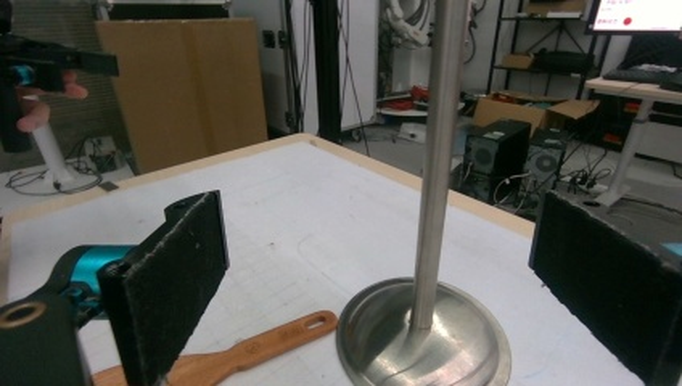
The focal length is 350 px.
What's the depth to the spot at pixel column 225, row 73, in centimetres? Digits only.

194.7

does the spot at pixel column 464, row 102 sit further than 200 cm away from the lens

Yep

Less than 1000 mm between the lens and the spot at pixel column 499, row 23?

Nope

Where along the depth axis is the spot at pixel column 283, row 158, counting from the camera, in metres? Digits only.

0.699

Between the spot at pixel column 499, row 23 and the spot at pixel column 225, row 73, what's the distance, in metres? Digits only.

2.137

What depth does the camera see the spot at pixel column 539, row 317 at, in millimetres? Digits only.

323

